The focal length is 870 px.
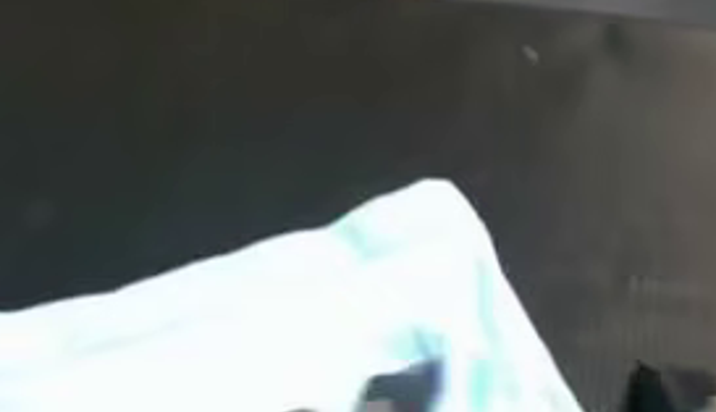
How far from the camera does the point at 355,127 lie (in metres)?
0.31

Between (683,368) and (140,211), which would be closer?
(683,368)

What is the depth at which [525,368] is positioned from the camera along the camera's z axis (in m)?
0.23

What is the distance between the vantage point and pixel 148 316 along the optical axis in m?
0.26

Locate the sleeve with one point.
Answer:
(232, 371)

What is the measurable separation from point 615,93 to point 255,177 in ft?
0.43

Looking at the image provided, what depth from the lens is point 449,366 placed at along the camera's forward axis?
24.2 centimetres

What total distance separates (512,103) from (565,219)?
61 mm

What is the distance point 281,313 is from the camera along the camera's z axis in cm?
27.1

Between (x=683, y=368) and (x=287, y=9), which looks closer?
(x=683, y=368)

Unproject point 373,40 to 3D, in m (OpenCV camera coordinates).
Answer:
(0.007, -0.067, 0.351)

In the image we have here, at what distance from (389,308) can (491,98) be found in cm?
9.4

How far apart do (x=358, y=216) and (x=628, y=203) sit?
8.6cm

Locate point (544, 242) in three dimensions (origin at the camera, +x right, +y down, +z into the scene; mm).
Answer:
(58, 11, 261)

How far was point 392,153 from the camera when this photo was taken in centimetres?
30.1

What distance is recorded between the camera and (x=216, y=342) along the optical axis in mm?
270

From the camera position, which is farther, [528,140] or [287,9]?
[287,9]

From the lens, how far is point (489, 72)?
1.066 ft
